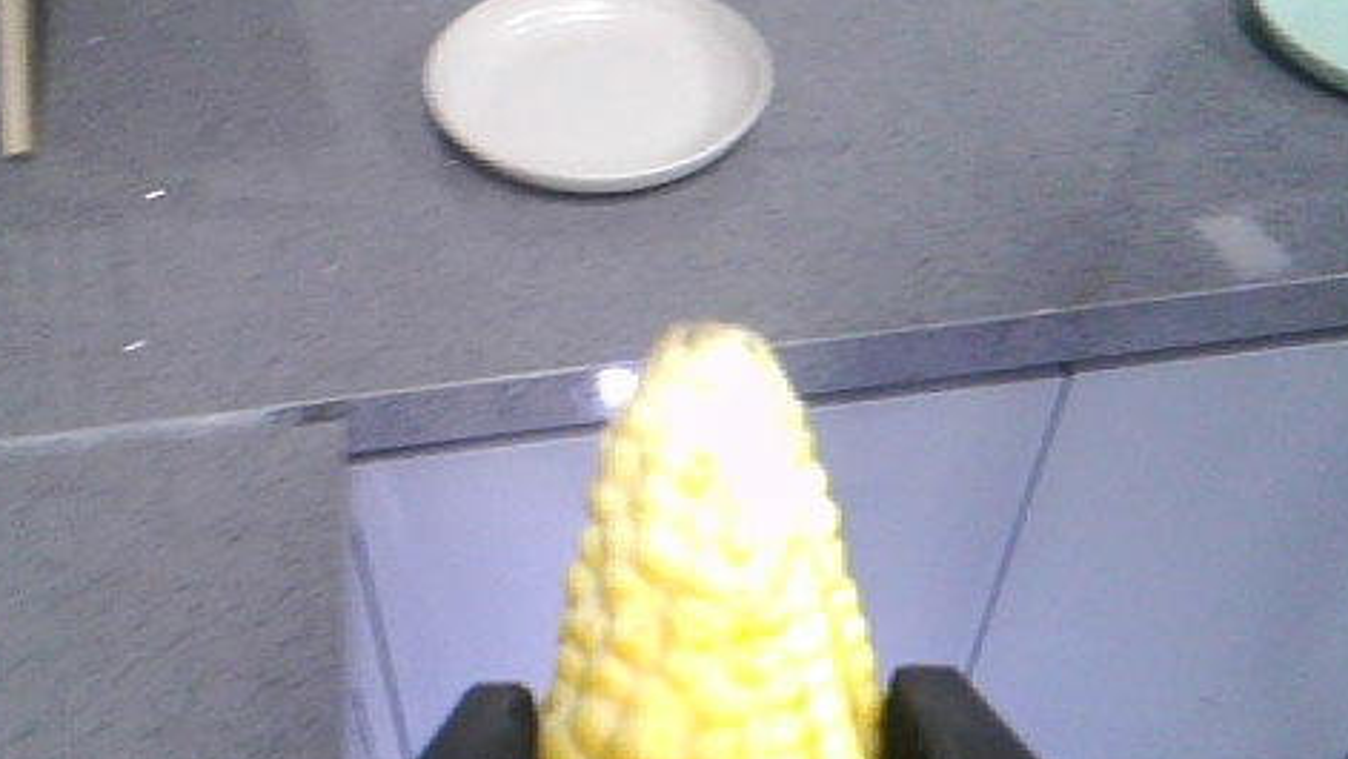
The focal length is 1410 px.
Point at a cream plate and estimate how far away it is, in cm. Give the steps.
Pixel: (585, 81)
Opposite edges: (425, 84), (771, 84)
Size in the image = 771 - 425 = 346 px
Physical size ≈ 20.1 cm
Distance from the camera = focal length · physical size / size in the image = 1410 · 20.1 / 346 = 81.9 cm
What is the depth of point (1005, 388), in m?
0.796
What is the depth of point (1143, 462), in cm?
87.5
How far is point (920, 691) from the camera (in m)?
0.106
